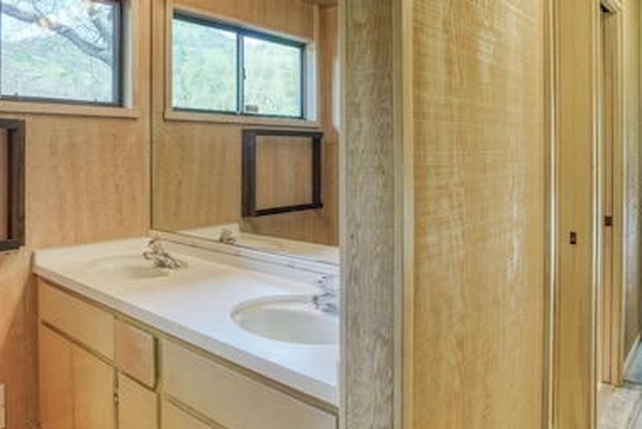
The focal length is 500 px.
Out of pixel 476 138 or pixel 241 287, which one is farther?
pixel 241 287

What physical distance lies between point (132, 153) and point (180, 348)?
1.39 m

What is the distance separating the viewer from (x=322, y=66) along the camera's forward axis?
1.86 metres

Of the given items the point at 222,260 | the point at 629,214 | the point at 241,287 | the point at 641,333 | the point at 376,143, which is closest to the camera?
the point at 376,143

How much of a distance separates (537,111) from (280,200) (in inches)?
42.7

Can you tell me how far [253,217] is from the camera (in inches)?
89.7

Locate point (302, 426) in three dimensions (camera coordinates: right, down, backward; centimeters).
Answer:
(-5, 48, -121)

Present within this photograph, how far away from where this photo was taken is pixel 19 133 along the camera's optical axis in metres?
2.12

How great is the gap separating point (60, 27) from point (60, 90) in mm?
313

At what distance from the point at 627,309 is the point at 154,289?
2.79 metres

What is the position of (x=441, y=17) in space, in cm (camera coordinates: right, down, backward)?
(26, -42, -103)

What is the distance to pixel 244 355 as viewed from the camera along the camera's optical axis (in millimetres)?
1321

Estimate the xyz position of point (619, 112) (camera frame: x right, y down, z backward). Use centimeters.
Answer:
(153, -53, -256)

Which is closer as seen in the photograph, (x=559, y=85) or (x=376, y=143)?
(x=376, y=143)

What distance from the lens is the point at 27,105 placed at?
215cm

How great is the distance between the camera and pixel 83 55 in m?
2.40

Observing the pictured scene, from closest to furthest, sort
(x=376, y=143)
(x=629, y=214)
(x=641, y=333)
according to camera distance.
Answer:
(x=376, y=143) → (x=629, y=214) → (x=641, y=333)

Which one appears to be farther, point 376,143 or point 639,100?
point 639,100

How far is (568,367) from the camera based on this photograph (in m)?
2.39

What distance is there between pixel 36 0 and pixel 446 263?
225 centimetres

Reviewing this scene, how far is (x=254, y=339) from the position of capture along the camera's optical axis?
139 cm

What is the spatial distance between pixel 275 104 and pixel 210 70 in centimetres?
48

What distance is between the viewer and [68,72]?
7.70 ft
